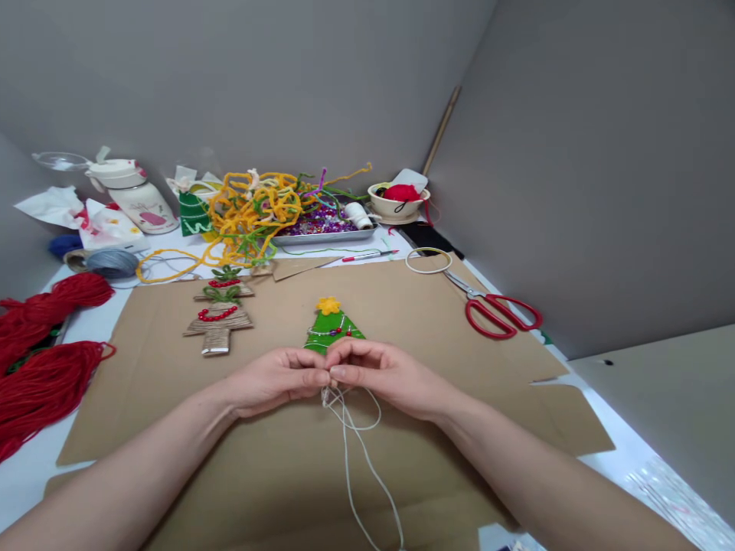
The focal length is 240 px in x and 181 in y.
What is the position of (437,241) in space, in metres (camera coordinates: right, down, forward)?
(0.145, -0.099, 0.559)

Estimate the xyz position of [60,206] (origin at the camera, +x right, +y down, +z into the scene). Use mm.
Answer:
(-556, -168, 333)

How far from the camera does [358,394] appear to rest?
28.7cm

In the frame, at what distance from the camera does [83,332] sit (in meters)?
0.273

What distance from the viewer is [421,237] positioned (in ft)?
1.862

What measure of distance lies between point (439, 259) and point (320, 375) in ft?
1.228

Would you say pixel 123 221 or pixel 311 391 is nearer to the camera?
pixel 311 391

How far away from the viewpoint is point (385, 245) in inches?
20.89

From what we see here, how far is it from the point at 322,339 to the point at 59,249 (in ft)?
1.709

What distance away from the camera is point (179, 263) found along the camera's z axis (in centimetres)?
39.4

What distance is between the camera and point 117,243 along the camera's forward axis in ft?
1.204

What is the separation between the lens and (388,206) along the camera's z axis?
0.541 metres

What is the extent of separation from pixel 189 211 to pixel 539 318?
2.082 ft

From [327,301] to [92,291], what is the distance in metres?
0.373

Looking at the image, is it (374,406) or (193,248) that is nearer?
(374,406)

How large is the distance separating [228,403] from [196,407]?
1.15 inches

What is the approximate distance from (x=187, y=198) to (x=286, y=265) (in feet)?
0.807

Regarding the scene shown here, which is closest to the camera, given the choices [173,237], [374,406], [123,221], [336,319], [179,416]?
[179,416]

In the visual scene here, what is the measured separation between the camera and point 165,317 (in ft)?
1.010

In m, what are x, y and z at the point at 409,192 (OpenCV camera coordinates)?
(0.083, -0.232, 0.528)

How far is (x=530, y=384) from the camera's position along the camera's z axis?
354mm

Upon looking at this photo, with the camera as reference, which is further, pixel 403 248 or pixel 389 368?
pixel 403 248

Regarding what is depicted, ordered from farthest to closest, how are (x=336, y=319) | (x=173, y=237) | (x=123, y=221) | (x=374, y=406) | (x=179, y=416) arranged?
(x=173, y=237) → (x=123, y=221) → (x=336, y=319) → (x=374, y=406) → (x=179, y=416)
